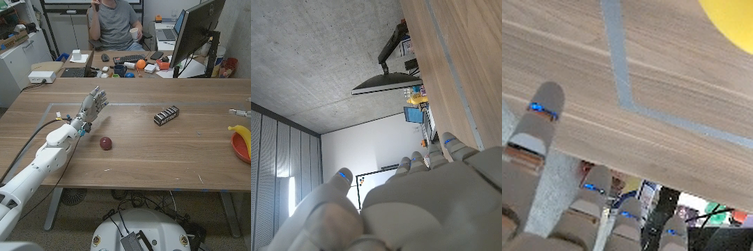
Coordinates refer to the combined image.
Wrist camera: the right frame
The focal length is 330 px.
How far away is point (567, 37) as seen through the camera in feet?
1.305

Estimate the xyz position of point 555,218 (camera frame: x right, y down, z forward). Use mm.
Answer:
(-195, 246, 961)

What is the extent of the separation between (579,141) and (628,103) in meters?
0.196

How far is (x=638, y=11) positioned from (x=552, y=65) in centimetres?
17.0

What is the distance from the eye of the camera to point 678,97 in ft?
1.335

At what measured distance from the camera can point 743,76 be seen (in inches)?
13.15

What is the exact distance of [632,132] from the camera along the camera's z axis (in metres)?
0.523

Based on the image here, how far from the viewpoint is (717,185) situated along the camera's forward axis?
0.569 metres

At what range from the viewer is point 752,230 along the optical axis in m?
0.801

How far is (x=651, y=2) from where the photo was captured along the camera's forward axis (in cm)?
31.2

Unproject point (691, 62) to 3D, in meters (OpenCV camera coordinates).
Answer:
(0.068, -0.058, 0.349)

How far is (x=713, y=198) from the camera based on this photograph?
2.042 feet

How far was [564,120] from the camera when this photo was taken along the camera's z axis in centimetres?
57.7

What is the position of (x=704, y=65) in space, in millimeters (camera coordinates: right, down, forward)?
(80, -55, 346)

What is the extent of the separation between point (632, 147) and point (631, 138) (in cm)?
3.1
